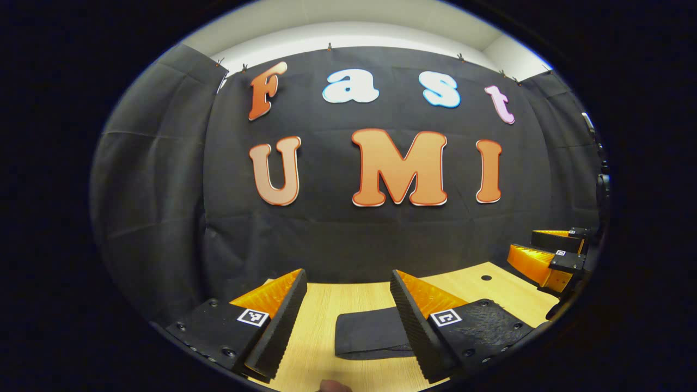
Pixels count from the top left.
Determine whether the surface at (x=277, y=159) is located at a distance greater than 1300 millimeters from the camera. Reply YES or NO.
NO
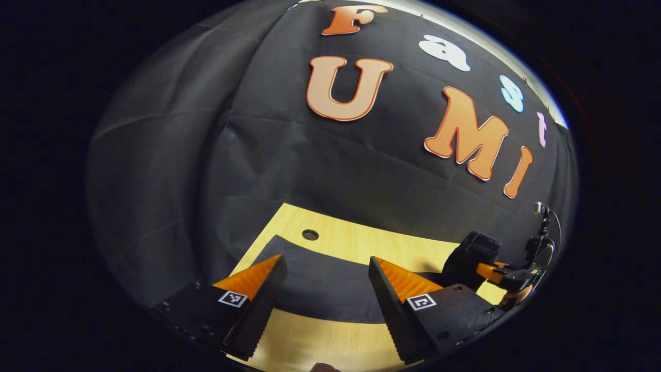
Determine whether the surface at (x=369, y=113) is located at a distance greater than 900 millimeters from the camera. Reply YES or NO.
NO
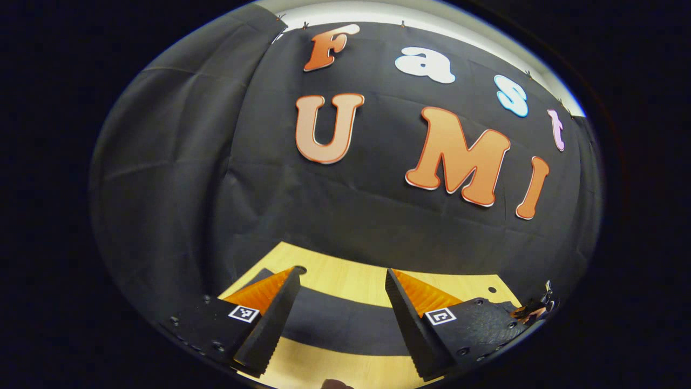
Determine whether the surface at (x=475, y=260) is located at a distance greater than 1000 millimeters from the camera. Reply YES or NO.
NO
